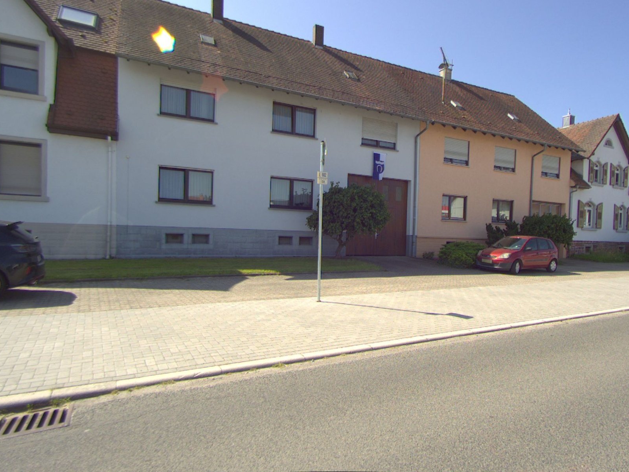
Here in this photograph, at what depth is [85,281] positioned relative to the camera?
9437 millimetres

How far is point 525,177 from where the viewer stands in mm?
22307

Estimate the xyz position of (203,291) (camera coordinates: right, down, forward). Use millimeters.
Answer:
(-2379, 1153, 8484)

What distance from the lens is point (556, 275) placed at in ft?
44.9

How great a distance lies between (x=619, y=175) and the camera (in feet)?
86.1

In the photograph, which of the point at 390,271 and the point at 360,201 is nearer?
the point at 390,271

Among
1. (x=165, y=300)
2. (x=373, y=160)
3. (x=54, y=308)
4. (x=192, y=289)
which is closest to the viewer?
(x=54, y=308)

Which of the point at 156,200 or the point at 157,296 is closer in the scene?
the point at 157,296

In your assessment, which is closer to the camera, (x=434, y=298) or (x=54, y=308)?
(x=54, y=308)

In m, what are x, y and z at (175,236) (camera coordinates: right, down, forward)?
(-5.19, 0.03, 14.93)

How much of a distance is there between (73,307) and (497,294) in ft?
29.8

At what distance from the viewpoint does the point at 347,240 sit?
18072 mm

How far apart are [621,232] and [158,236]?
30.4m

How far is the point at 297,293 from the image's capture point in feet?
27.9

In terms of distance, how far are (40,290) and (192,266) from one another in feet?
13.6

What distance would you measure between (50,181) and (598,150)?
1209 inches

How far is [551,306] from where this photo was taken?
8038 millimetres

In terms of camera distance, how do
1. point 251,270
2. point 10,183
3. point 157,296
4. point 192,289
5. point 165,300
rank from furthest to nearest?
point 10,183
point 251,270
point 192,289
point 157,296
point 165,300

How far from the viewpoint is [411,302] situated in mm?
8040

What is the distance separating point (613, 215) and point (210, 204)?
2784cm

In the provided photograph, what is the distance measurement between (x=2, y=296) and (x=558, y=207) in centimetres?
2715

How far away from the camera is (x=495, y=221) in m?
21.4

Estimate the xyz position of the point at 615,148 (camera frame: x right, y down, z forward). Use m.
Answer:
(21.30, -5.91, 26.07)
